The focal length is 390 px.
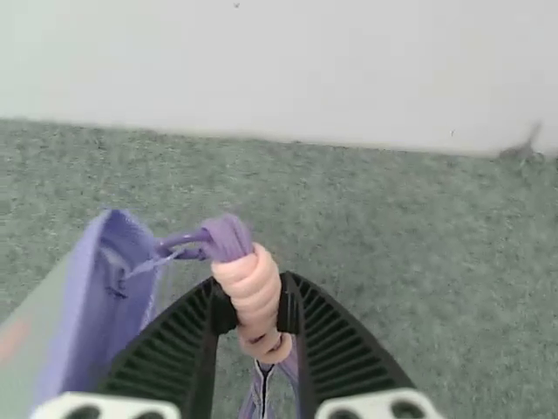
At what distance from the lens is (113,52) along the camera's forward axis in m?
0.328

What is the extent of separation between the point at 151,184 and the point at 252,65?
13.1 cm

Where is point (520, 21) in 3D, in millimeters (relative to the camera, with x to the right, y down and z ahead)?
(183, -137, 294)

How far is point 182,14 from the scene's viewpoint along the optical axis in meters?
0.302

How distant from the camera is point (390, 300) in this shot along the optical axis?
12.29 inches

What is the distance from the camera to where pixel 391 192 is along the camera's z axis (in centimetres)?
35.9

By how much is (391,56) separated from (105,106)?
0.833 ft

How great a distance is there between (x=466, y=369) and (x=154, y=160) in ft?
0.979

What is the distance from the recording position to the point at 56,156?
13.21 inches

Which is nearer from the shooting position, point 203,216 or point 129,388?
point 129,388

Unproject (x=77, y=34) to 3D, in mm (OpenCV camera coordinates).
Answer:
(-157, -136, 317)

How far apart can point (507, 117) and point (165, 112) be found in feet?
1.033

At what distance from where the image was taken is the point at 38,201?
315mm

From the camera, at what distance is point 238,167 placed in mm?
356

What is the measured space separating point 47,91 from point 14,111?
36mm

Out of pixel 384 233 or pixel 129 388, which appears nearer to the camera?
pixel 129 388

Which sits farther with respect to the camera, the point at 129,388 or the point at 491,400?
the point at 491,400

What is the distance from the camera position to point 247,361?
281 mm

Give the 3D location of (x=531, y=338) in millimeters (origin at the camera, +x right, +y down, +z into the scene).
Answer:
(201, 104, 309)

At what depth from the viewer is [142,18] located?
0.999 feet
